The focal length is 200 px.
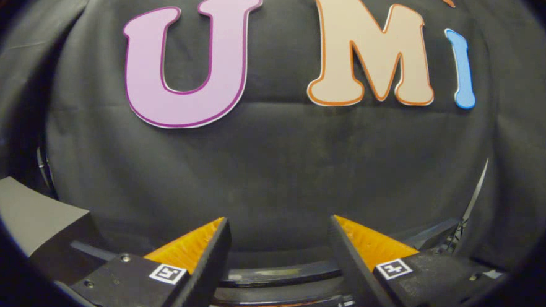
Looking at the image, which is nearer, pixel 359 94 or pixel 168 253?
pixel 168 253

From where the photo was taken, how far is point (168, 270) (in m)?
0.067

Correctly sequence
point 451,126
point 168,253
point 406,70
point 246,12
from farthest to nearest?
point 451,126 > point 406,70 > point 246,12 > point 168,253

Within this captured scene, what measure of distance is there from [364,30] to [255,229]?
1.687 ft

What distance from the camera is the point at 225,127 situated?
342 mm

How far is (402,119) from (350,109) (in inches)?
5.22

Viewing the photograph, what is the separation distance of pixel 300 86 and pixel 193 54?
208 millimetres

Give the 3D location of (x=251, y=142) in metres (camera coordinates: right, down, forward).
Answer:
(-0.037, -0.021, 0.351)

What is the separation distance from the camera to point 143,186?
36.2 centimetres

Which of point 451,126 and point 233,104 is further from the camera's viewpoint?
point 451,126

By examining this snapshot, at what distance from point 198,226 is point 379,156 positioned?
1.361ft

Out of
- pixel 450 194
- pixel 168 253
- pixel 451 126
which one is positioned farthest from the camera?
pixel 450 194

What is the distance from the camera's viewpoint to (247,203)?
1.241 feet

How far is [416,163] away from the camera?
389mm

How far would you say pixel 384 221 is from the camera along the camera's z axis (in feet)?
1.365

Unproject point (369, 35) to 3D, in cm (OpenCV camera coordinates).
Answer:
(18.9, -26.5, 30.2)

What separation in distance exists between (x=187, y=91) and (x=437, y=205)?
2.307 ft

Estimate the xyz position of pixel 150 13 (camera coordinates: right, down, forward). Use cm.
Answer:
(-27.0, -33.4, 26.8)

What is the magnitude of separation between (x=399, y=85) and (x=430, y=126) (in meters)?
0.147

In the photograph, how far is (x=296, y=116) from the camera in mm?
344

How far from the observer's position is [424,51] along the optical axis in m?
0.319

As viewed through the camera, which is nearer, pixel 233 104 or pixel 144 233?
pixel 233 104

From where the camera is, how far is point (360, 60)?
316 millimetres
